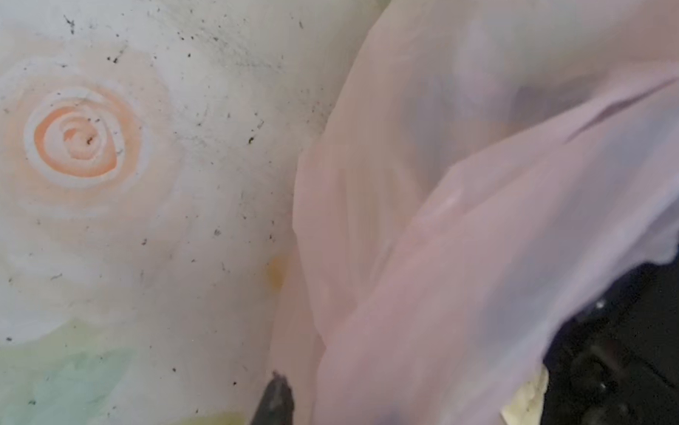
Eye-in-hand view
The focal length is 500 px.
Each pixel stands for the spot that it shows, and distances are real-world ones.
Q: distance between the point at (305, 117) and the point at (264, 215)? 0.042 m
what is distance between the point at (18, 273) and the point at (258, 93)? 0.099 m
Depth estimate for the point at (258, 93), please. 0.196 m
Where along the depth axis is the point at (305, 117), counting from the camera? 0.204 m
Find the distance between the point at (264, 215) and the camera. 0.191 m
